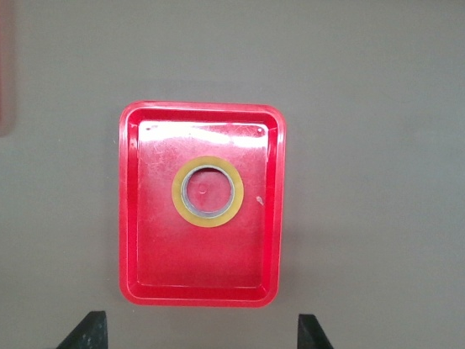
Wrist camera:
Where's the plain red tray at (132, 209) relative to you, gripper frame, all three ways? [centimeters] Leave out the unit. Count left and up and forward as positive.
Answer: (14.2, 0.5, 37.9)
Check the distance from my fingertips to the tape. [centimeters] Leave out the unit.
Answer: 39.8
